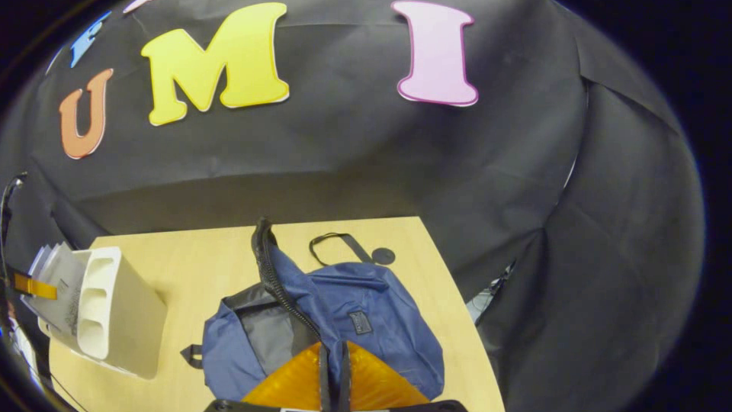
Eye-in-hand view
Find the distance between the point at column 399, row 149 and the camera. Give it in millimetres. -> 564 millimetres
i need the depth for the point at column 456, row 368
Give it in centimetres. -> 34.3 centimetres
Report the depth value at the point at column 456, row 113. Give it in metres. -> 0.499 metres
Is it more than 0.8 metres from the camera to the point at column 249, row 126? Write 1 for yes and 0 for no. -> 0
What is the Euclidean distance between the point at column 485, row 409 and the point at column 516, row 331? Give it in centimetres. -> 67.4 centimetres
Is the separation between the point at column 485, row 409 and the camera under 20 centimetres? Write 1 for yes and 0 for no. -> 0
